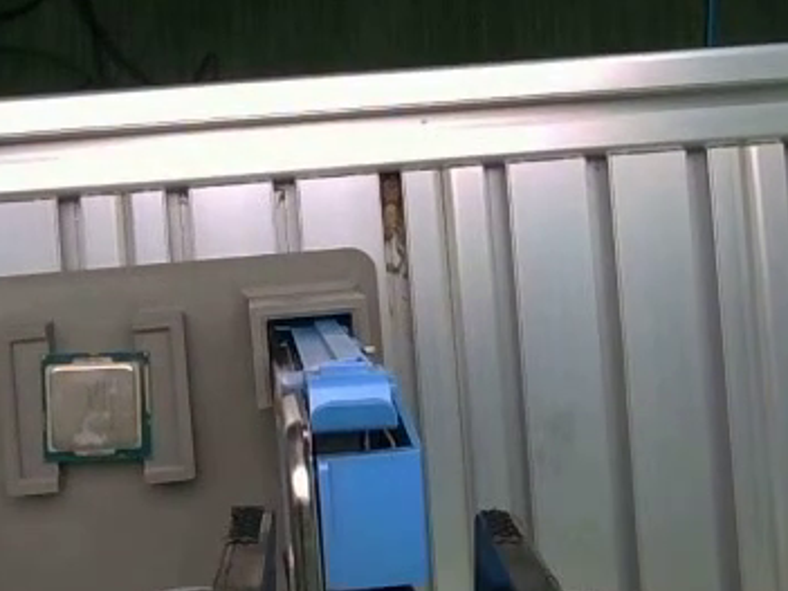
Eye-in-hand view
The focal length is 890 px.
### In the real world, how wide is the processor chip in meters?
0.03 meters

